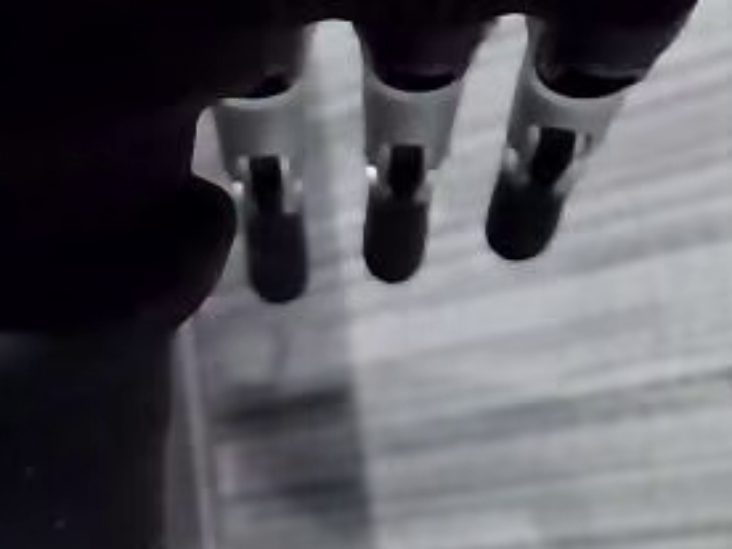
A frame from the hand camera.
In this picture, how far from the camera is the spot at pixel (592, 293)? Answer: Approximately 0.571m.
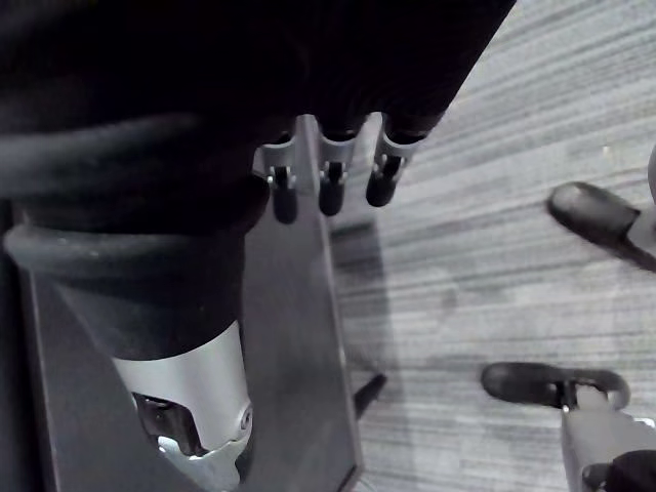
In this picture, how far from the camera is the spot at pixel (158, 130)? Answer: Approximately 0.041m.
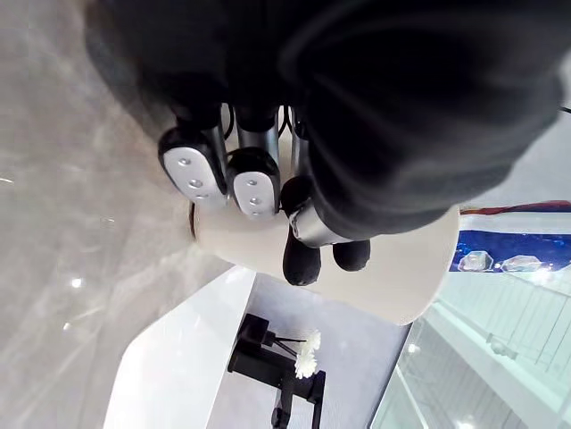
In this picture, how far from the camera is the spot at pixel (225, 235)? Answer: Approximately 0.163m.
